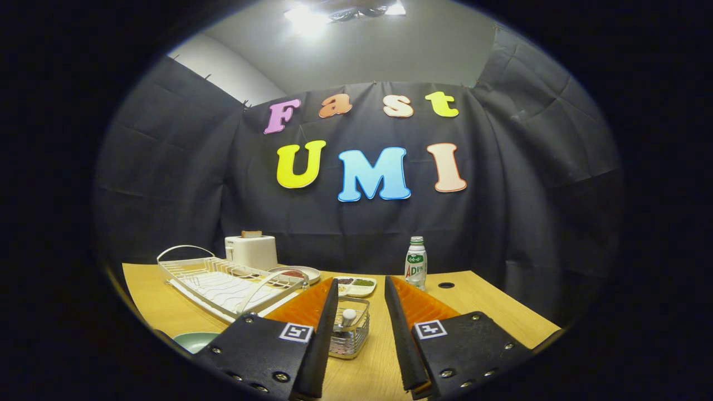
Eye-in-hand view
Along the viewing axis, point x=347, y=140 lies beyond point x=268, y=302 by 666 millimetres.
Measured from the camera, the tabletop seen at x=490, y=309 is 260 millimetres away.
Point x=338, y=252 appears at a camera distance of 826 millimetres.
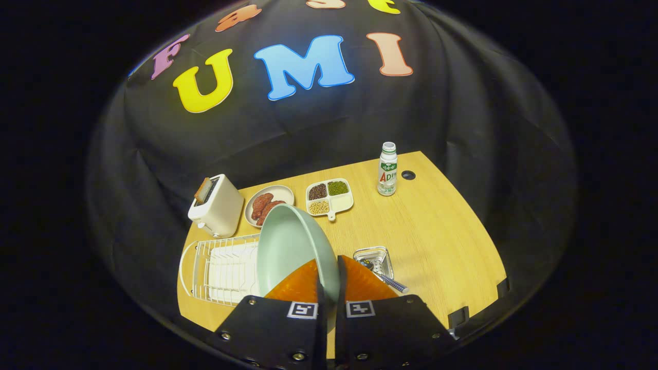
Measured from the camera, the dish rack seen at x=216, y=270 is 389 millimetres away.
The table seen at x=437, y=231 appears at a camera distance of 395 millimetres.
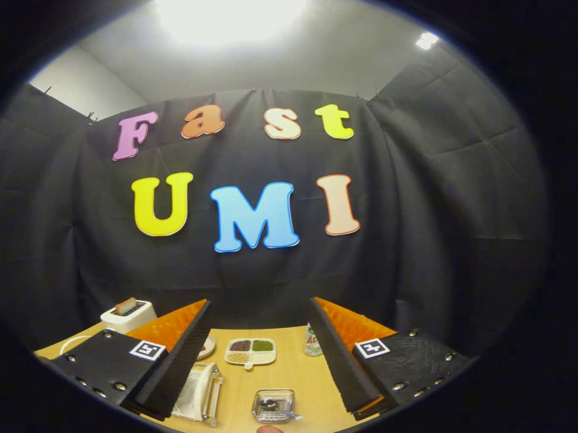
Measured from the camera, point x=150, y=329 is 76 millimetres away.
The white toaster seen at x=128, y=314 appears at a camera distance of 381 millimetres.
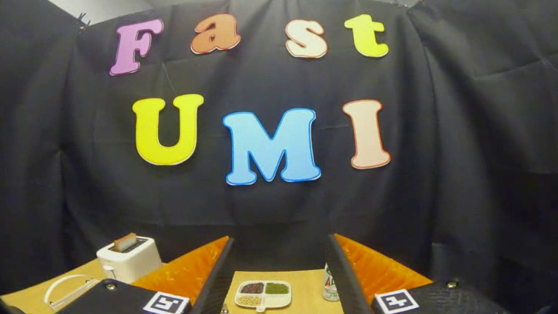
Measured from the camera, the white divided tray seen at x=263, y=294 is 610 millimetres away.
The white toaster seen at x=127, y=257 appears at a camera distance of 524 millimetres.
